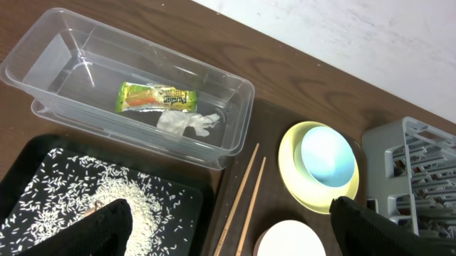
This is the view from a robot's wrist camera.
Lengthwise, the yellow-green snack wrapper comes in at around 13.2 centimetres.
